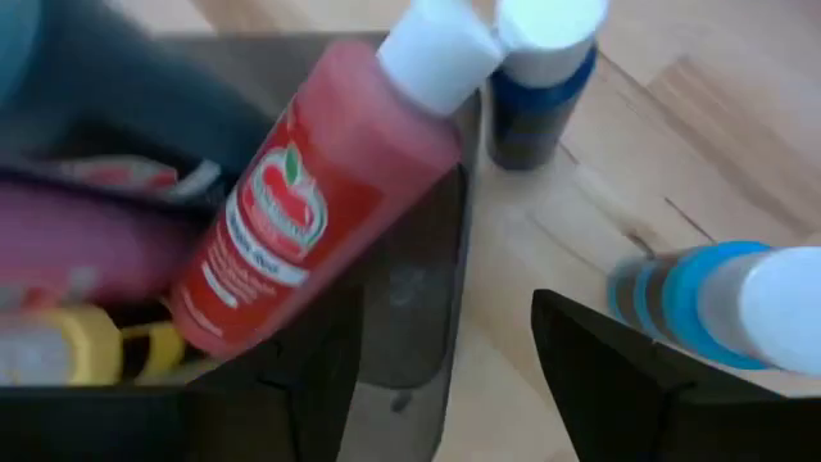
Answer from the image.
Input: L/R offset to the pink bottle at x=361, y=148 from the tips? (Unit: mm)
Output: left: 23
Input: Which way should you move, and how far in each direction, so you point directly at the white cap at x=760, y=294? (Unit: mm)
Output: right: 64 and up: 12
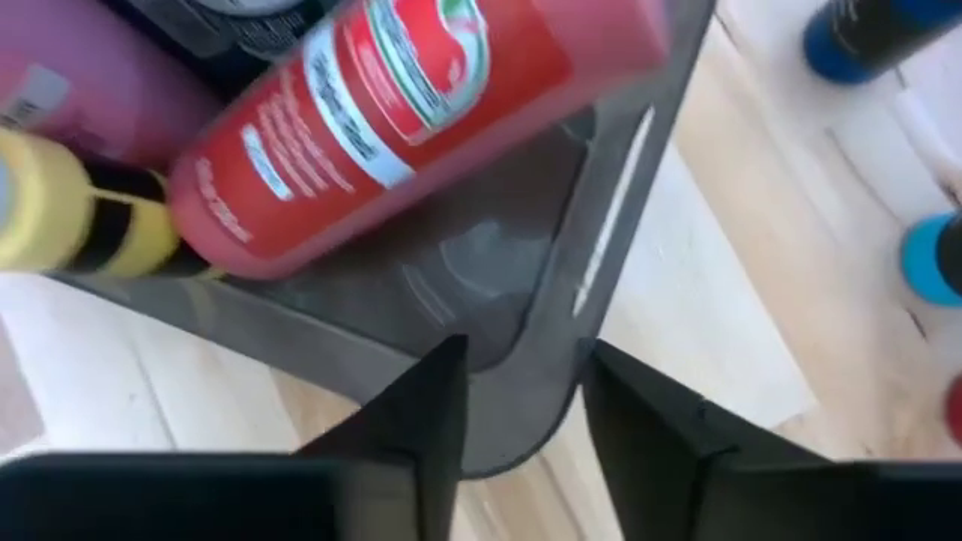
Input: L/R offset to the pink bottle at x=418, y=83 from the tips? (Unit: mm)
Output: left: 22
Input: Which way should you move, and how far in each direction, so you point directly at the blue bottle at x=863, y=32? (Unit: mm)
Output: right: 113 and up: 73
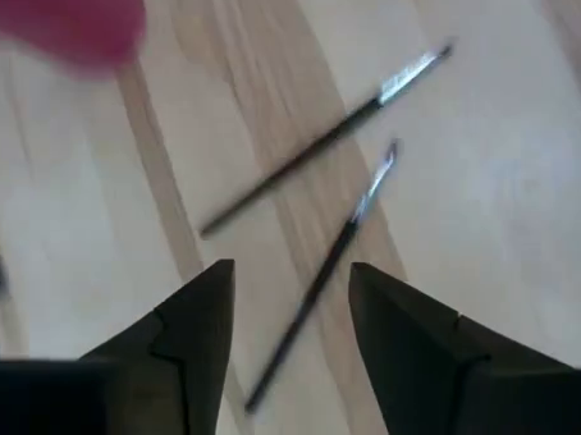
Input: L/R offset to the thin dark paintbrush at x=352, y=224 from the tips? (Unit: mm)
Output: right: 32
